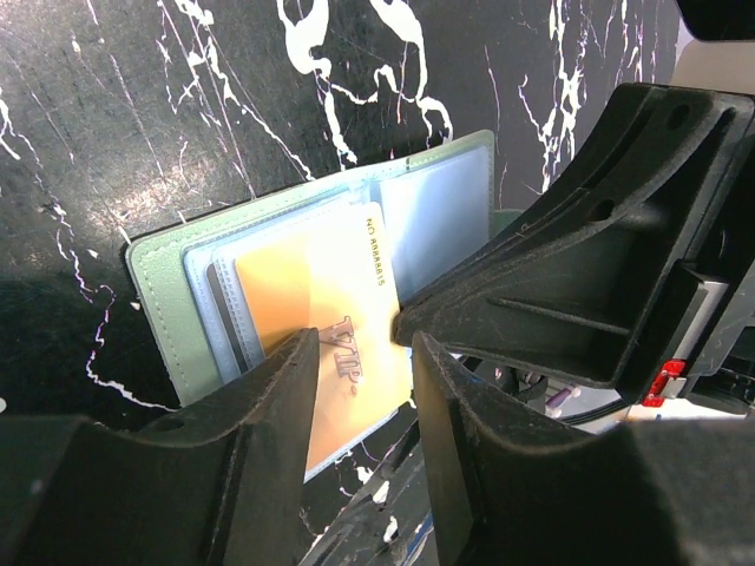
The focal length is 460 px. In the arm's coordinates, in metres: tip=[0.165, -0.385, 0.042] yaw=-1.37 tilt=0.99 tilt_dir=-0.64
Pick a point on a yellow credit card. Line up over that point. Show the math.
Yellow credit card: at (323, 276)
Going straight down, the gripper lands at: (332, 331)
Error right in the image: about 0.000 m
Error up in the image: about 0.019 m
Image right, in the arm's axes = (cos(yaw), sin(yaw)) = (cos(-1.37), sin(-1.37)) = (0.199, -0.980)
Image up, in the arm's axes = (-sin(yaw), cos(yaw)) = (0.980, 0.199)
Move = error right * image right + error up * image up = 0.000 * (0.199, -0.980) + 0.019 * (0.980, 0.199) = (0.019, 0.004) m
Goal = tip + move = (0.165, -0.385) + (0.019, 0.004) = (0.184, -0.381) m
Length of the move = sqrt(0.019^2 + 0.004^2) = 0.019 m
Lined up already (within 0.02 m)? 0.019 < 0.02, so yes
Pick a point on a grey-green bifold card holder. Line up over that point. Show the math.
Grey-green bifold card holder: at (433, 195)
Going straight down, the gripper lands at: (332, 331)
Error right in the image: about 0.062 m
Error up in the image: about 0.042 m
Image right, in the arm's axes = (cos(yaw), sin(yaw)) = (cos(-1.37), sin(-1.37)) = (0.199, -0.980)
Image up, in the arm's axes = (-sin(yaw), cos(yaw)) = (0.980, 0.199)
Move = error right * image right + error up * image up = 0.062 * (0.199, -0.980) + 0.042 * (0.980, 0.199) = (0.053, -0.052) m
Goal = tip + move = (0.165, -0.385) + (0.053, -0.052) = (0.218, -0.437) m
Length of the move = sqrt(0.053^2 + (-0.052)^2) = 0.074 m
Lined up already (within 0.02 m)? 0.074 >= 0.02, so no
